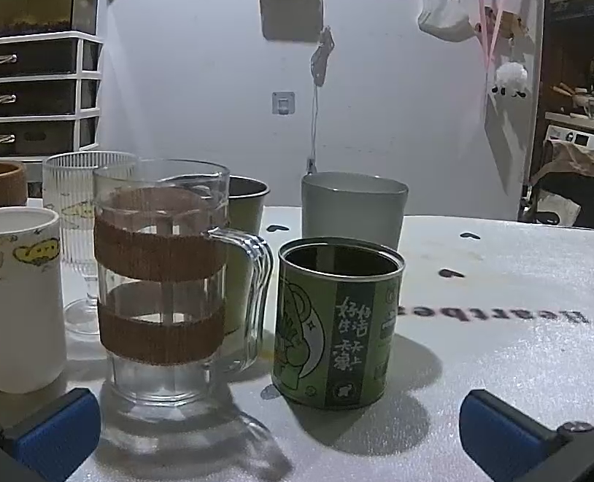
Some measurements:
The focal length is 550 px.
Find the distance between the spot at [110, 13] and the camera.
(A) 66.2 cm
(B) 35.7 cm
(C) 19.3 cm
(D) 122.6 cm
D
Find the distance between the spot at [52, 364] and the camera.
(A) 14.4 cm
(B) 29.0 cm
B
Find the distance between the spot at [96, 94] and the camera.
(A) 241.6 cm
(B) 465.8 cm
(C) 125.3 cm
C
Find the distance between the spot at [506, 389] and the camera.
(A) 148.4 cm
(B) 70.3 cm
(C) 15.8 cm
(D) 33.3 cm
D
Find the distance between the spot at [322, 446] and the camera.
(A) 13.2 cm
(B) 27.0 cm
B
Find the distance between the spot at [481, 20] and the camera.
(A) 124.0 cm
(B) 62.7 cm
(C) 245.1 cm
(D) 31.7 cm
A
